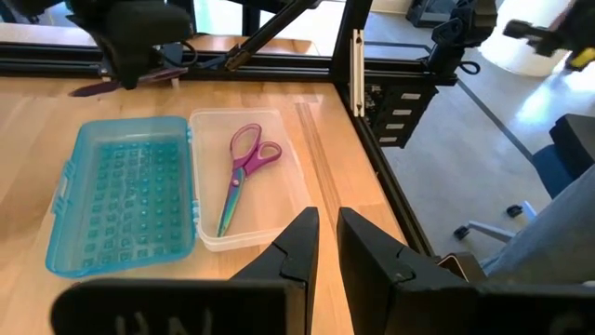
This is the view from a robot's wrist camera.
Q: Figure out whether the blue lid lies left or right of the hand.
A: left
Q: In this picture, how far from the camera is the blue lid in cm?
A: 35.5
Q: To center the gripper on the purple-handled scissors, go left or right?
A: left
